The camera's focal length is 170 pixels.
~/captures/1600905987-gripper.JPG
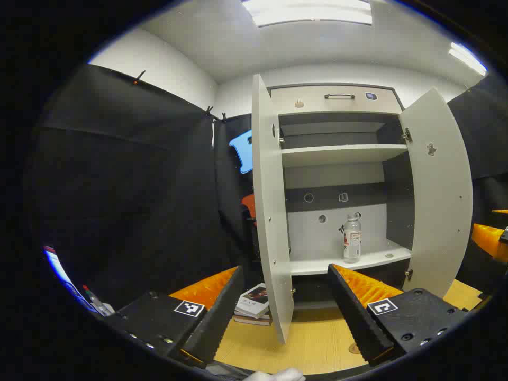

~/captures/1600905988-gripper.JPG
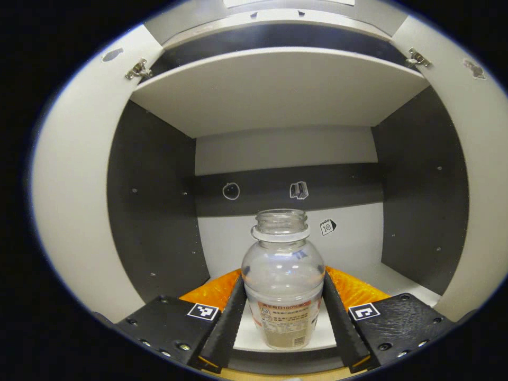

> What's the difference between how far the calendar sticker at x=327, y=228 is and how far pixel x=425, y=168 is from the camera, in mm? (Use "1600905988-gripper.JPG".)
Close to 194 millimetres.
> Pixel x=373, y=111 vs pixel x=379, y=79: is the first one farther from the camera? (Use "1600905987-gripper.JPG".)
No
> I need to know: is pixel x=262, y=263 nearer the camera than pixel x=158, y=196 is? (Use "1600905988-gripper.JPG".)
Yes
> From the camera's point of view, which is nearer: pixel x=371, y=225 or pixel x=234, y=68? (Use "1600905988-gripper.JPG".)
Pixel x=234, y=68 is in front.
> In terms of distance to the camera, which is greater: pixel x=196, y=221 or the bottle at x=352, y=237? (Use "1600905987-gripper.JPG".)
Looks like pixel x=196, y=221.
